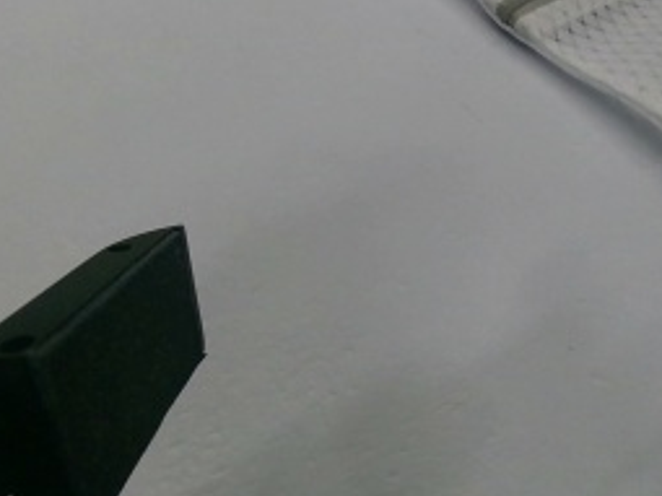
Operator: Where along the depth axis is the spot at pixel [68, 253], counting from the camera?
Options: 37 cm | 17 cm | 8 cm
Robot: 17 cm
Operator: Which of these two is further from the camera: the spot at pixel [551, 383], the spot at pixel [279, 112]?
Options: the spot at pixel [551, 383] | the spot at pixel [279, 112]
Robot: the spot at pixel [279, 112]
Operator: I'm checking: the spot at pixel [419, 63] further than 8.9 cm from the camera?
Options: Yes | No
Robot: Yes
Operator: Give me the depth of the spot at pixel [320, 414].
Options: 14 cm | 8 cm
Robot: 14 cm
